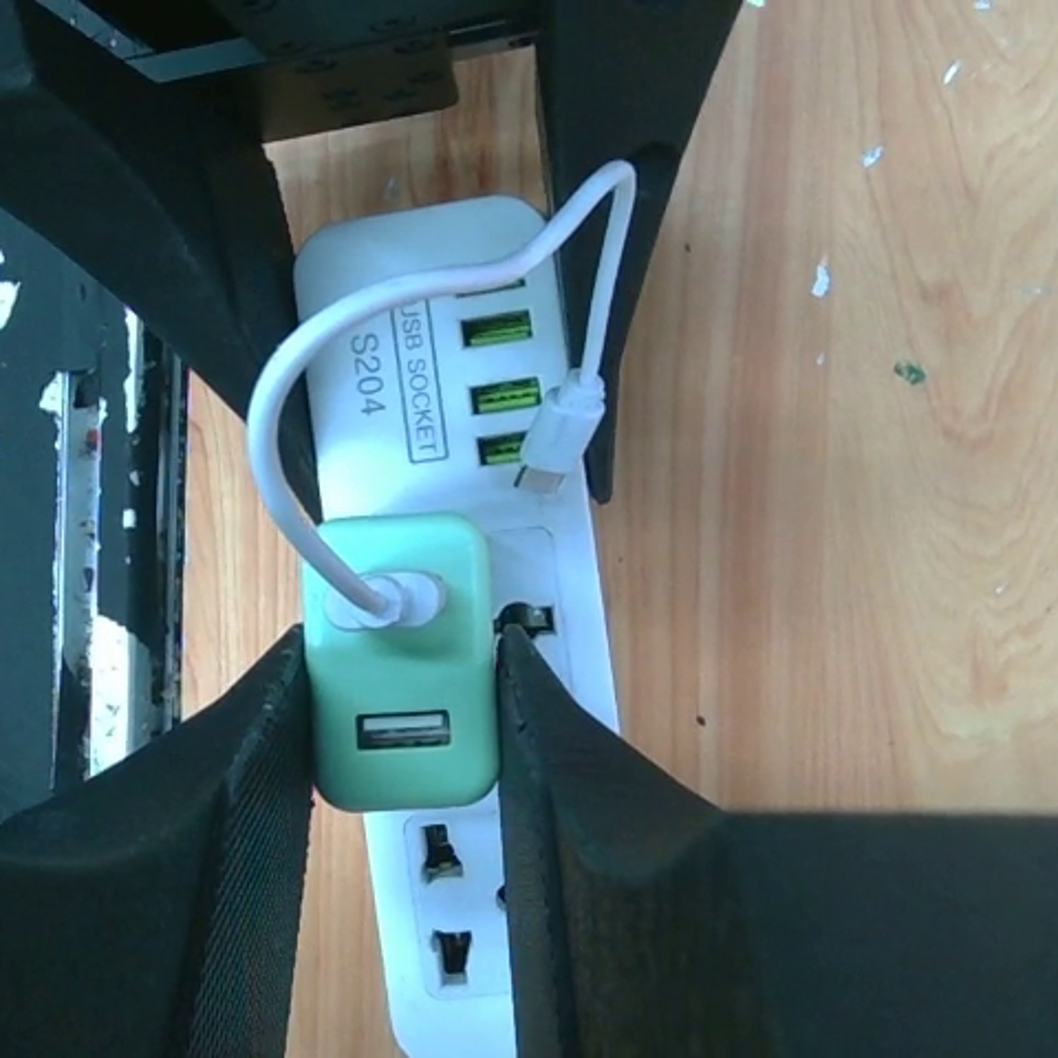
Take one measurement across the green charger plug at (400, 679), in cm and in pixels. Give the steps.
Physical span: about 3.8 cm
Edges: (393, 517), (406, 808)
Apparent span = sqrt((406 - 393)^2 + (808 - 517)^2) = 291 px
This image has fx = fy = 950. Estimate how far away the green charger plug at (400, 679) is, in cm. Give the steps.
Depth = focal length * physical span / apparent span = 950 * 3.8 / 291 = 12.4 cm
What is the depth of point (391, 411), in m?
0.173
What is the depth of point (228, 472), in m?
0.216
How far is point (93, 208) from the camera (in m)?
0.118
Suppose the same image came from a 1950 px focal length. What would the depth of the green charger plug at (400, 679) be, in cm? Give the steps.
Depth = focal length * physical span / apparent span = 1950 * 3.8 / 291 = 25.5 cm
